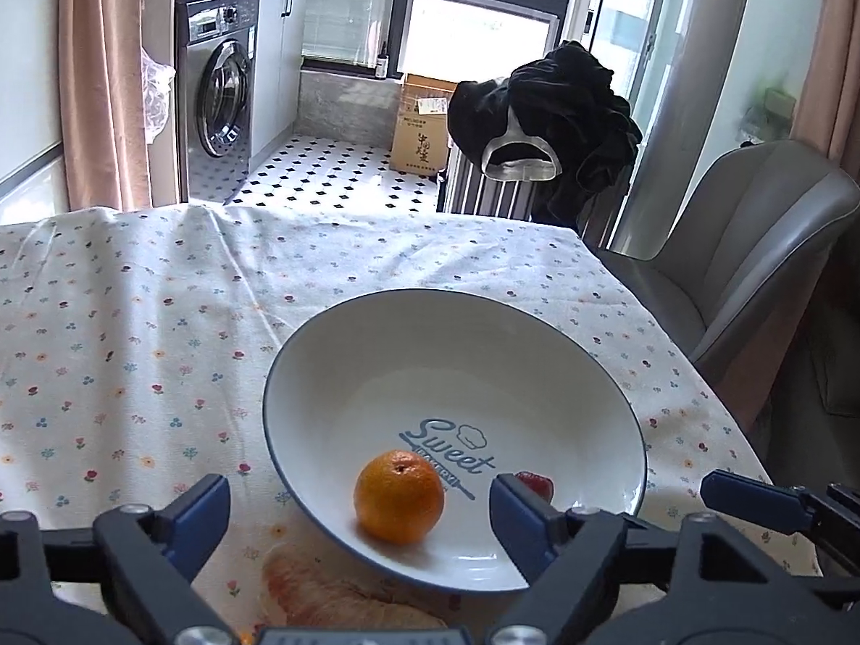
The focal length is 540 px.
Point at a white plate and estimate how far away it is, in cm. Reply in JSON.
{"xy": [369, 343], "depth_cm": 32.5}
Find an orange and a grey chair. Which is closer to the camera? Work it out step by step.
Orange: at (398, 506), depth ≈ 23.1 cm
Grey chair: at (752, 235), depth ≈ 87.2 cm
Depths: 23.1 < 87.2
Closer: orange
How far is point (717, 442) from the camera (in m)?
0.326
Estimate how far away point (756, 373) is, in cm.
103.1
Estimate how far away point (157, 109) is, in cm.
128.0
